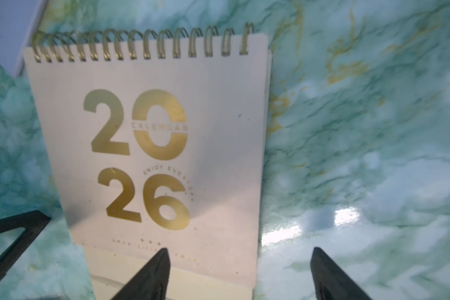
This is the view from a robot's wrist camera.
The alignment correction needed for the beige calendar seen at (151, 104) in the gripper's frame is 4.8 cm left and 6.8 cm up.
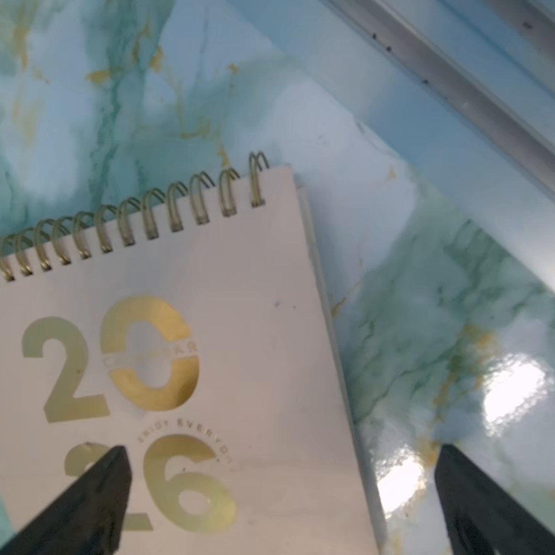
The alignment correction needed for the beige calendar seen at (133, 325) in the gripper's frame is 4.3 cm left and 3.2 cm up.
